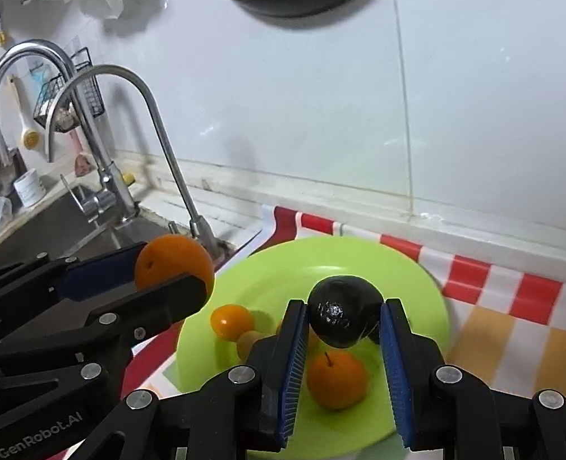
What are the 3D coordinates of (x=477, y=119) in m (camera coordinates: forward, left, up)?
(0.213, -0.139, 0.081)

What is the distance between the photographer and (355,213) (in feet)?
1.089

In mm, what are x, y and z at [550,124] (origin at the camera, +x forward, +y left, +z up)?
(175, -179, 72)

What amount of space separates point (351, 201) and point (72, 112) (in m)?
0.630

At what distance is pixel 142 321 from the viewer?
123 mm

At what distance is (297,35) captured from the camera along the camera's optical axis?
27.2 centimetres

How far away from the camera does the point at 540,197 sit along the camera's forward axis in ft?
0.685

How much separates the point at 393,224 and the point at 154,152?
46.3 cm

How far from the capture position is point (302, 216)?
1.232ft

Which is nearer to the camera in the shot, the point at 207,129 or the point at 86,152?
the point at 207,129

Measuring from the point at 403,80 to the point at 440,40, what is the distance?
0.151 ft

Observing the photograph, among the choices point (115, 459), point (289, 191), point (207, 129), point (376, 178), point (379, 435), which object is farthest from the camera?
point (207, 129)

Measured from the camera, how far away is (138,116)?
0.562 metres

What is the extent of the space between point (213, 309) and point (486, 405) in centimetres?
27.3

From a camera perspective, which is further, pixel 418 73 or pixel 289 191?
pixel 289 191

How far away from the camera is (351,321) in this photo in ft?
0.371

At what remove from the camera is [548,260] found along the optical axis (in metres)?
0.215

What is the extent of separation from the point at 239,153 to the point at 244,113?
0.062m

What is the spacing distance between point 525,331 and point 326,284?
0.663ft

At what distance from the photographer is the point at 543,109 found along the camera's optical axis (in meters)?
0.173

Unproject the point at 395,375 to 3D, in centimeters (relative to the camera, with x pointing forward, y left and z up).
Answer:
(8.1, -2.8, -3.8)

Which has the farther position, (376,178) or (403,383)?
(376,178)

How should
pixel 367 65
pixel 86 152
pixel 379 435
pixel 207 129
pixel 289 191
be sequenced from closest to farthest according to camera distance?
pixel 379 435 < pixel 367 65 < pixel 289 191 < pixel 207 129 < pixel 86 152
